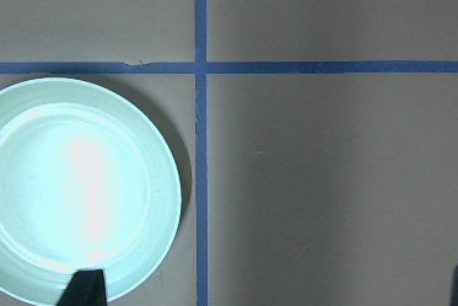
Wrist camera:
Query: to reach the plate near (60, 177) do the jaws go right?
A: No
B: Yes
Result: A
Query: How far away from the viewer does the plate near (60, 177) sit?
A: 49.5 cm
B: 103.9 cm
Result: A
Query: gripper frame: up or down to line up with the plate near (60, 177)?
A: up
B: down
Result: B
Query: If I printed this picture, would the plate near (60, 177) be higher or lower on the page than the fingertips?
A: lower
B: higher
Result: B
